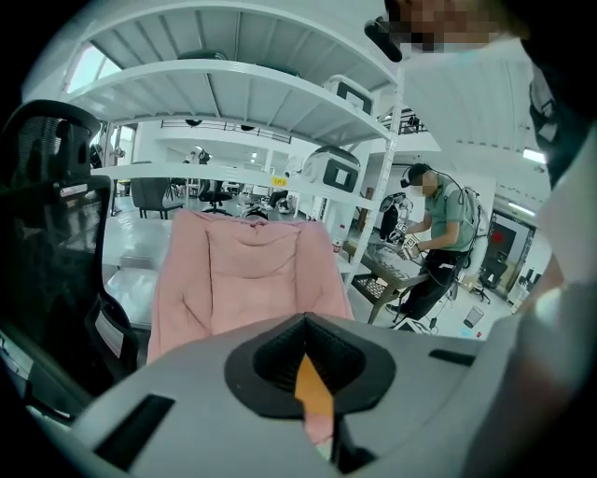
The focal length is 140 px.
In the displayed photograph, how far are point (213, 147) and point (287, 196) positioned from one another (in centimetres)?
355.0

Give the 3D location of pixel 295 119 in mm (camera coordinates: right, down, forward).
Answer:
(-39, -773, 725)

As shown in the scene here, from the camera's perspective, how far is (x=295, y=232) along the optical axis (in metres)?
0.618

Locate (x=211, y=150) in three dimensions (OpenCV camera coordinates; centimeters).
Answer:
(-338.8, -340.8, 422.8)

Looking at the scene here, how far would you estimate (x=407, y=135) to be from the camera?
2.517 metres

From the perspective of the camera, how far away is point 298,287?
577mm

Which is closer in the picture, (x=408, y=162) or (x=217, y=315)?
(x=217, y=315)

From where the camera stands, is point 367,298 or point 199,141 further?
point 199,141

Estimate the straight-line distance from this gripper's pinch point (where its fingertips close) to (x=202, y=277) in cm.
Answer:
47.4

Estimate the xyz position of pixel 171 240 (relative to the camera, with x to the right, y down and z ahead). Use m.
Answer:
(-0.423, -0.003, 0.362)

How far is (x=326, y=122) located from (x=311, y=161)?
10.93 inches

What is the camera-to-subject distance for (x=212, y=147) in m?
4.179

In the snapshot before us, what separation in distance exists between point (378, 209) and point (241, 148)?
5.653 metres

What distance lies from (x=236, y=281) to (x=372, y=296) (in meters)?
1.037

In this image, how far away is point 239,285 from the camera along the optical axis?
511mm

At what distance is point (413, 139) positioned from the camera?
2397 millimetres

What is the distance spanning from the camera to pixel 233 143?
4291 mm

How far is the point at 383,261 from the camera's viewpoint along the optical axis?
0.972 metres

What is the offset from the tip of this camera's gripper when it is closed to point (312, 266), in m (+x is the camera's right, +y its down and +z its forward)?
(0.036, 0.052, 0.467)

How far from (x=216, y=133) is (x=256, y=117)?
5400 mm

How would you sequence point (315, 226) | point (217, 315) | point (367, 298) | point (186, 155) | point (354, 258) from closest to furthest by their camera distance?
point (217, 315)
point (315, 226)
point (354, 258)
point (367, 298)
point (186, 155)

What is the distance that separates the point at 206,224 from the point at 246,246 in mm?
176

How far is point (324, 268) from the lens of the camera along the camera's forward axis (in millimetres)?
560

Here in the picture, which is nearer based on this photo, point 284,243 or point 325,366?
point 325,366

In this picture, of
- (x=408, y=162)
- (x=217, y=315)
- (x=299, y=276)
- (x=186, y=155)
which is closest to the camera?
(x=217, y=315)

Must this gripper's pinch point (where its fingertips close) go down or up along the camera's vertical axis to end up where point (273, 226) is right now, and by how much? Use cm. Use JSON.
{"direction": "up", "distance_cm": 11.6}

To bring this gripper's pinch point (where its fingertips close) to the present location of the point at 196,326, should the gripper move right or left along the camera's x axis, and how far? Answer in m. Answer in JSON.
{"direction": "left", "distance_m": 0.332}
